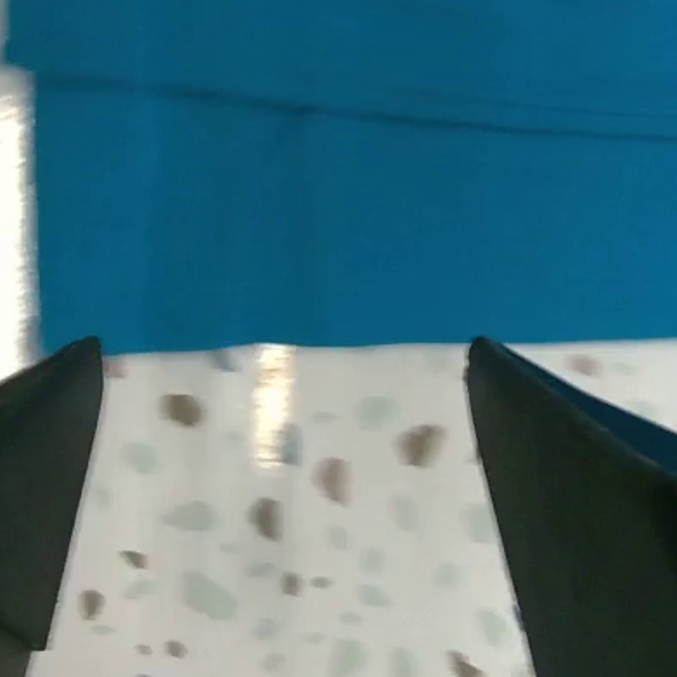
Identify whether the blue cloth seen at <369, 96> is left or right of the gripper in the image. Right.
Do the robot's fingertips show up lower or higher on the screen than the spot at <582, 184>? Lower.
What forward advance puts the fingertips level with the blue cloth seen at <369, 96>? 11.9 cm.
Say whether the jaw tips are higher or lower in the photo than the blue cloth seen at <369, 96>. Lower.
